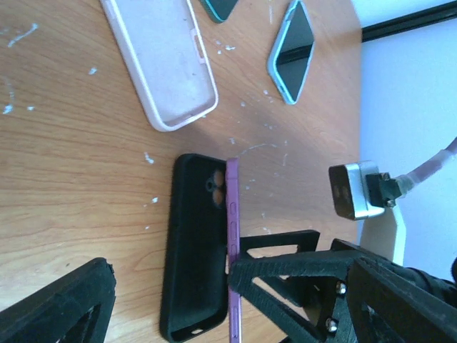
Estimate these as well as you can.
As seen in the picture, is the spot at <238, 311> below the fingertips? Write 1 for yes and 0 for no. 1
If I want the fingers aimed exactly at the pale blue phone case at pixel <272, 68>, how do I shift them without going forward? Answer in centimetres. 5 cm to the right and 4 cm up
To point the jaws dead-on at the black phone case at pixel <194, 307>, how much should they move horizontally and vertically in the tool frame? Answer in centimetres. 3 cm to the left and 13 cm down
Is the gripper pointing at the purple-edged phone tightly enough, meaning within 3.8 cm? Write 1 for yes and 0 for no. 1
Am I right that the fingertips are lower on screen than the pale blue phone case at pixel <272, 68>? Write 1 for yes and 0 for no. 1
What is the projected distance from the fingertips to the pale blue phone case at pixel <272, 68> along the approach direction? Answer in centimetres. 29 cm
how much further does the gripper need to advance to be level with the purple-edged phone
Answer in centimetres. 9 cm
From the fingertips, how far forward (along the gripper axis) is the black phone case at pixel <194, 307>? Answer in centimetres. 9 cm
